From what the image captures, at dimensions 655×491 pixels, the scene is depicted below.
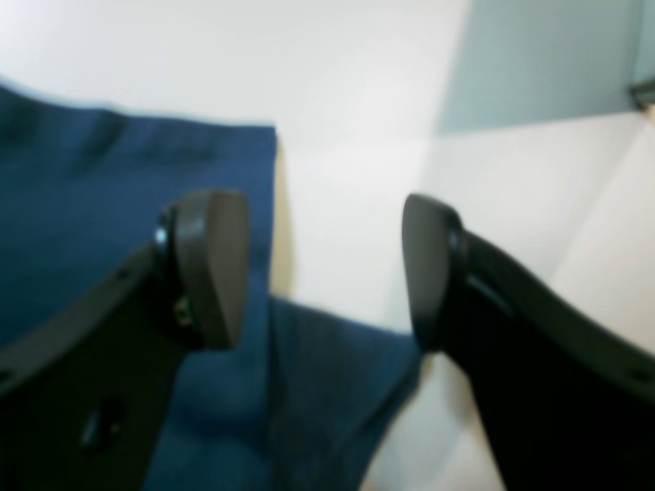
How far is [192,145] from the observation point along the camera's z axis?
0.191 metres

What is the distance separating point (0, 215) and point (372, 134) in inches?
7.35

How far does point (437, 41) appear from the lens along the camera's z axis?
22.7 centimetres

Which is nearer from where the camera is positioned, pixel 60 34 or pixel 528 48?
pixel 60 34

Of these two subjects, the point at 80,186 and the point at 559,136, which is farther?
the point at 559,136

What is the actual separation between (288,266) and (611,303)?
227 mm

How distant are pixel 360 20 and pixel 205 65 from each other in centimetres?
9.2

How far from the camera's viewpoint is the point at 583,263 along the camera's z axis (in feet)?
0.830

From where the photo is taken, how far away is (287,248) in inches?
7.93

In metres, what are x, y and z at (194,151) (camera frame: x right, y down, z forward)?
(-0.068, -0.048, 0.191)

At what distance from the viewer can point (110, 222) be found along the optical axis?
0.180 m

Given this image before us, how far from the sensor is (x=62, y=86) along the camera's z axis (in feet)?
0.570

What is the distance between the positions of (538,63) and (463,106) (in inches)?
2.74

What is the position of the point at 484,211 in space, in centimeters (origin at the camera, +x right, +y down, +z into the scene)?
(9.7, -2.1, 23.2)

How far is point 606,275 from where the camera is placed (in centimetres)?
25.9

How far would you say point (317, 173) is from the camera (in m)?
0.205

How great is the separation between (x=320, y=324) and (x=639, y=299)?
0.236 meters

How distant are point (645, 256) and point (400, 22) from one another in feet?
0.784

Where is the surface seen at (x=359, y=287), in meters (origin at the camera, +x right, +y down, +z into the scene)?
(0.018, 0.024, 0.210)

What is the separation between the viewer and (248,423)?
192 mm
